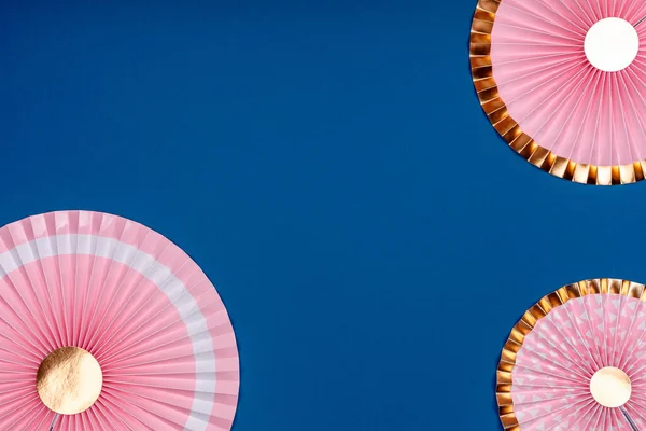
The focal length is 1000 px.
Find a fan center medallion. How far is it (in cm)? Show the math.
Pixel: (69, 380)
Endpoints: (51, 408), (87, 351)
Apparent size = √((87 − 51)² + (408 − 351)²) = 67 px
Physical size ≈ 4.8 cm
Distance from the camera = focal length × physical size ÷ apparent size = 1000 × 4.8 ÷ 67 = 71.6 cm
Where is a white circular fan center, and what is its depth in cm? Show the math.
Pixel: (612, 44)
Endpoints: (588, 58), (636, 30)
Apparent size = √((636 − 588)² + (58 − 30)²) = 56 px
Physical size ≈ 4.0 cm
Distance from the camera = focal length × physical size ÷ apparent size = 1000 × 4.0 ÷ 56 = 71.4 cm
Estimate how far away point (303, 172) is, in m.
0.742
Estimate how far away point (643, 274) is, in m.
0.745
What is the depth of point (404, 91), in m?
0.746
